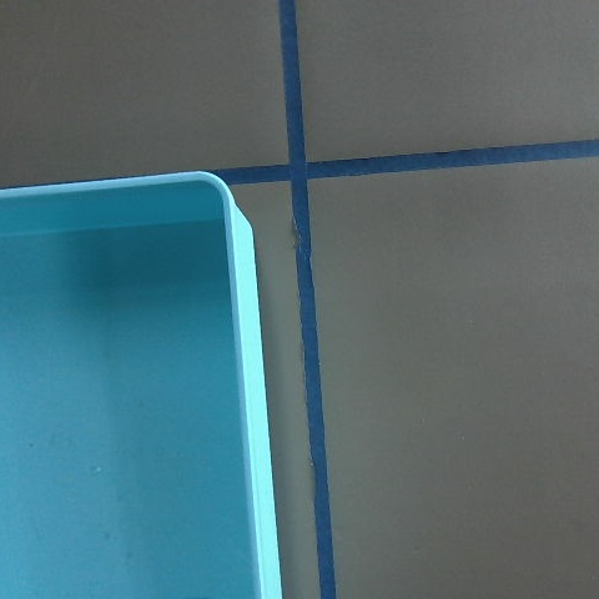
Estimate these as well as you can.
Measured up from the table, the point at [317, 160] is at 0 cm.
